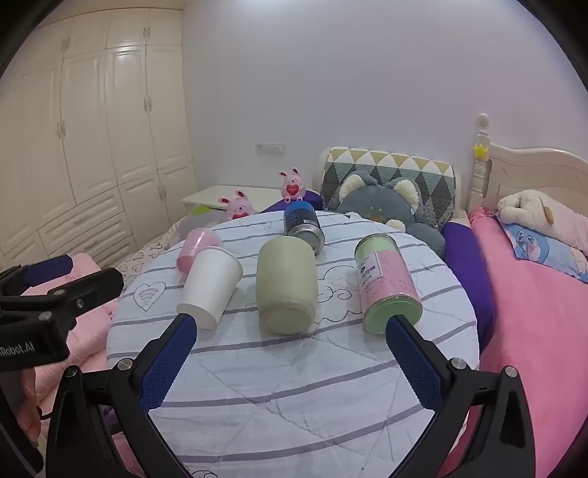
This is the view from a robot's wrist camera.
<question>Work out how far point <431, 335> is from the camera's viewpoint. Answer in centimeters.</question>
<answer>21.3 cm.</answer>
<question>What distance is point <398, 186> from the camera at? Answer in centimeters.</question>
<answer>84.7 cm.</answer>
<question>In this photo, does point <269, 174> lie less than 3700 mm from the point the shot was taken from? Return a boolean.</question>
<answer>True</answer>
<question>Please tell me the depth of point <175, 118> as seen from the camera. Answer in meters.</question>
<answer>1.609 m.</answer>
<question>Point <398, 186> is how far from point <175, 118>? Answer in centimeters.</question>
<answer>191.8 cm.</answer>
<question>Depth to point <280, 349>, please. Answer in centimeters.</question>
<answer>22.8 cm.</answer>
